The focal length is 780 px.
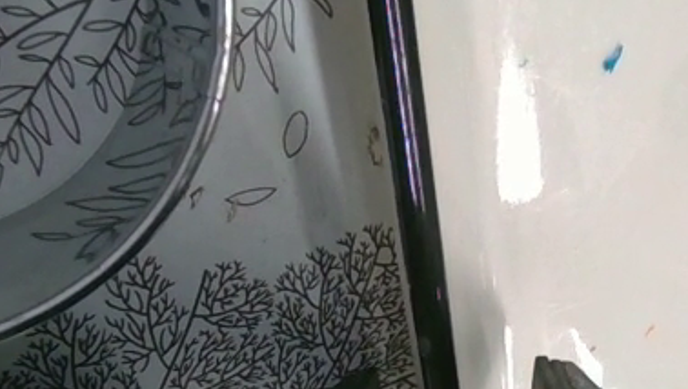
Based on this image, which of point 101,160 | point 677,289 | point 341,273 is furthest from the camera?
point 677,289

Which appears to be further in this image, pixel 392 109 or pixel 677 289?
pixel 677 289

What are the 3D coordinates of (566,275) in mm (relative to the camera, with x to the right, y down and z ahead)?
(46, 17, 158)

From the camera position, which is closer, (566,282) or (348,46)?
(348,46)

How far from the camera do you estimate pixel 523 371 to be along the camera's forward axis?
0.160m

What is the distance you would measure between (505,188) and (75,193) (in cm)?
7.2

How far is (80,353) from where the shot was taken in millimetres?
128

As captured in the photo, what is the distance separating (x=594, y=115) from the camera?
0.483ft

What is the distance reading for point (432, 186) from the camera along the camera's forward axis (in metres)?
0.135

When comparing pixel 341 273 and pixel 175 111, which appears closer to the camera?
pixel 175 111

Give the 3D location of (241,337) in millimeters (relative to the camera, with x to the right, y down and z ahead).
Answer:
(-17, 25, 137)

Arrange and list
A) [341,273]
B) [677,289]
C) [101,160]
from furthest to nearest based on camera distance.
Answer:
[677,289]
[341,273]
[101,160]

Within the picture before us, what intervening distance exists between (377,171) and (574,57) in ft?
0.138

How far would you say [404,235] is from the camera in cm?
14.0

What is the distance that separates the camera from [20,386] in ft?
0.412

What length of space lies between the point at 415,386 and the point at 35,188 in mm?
78

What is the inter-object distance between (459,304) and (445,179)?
2.5 cm

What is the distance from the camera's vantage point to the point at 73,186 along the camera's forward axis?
0.393 ft

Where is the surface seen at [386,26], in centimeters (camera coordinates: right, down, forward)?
(0.7, -2.6, 12.6)

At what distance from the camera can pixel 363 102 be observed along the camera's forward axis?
0.437ft

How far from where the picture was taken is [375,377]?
139 millimetres

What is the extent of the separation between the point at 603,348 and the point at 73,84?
0.119 meters

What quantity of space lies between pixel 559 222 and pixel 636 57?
0.035m
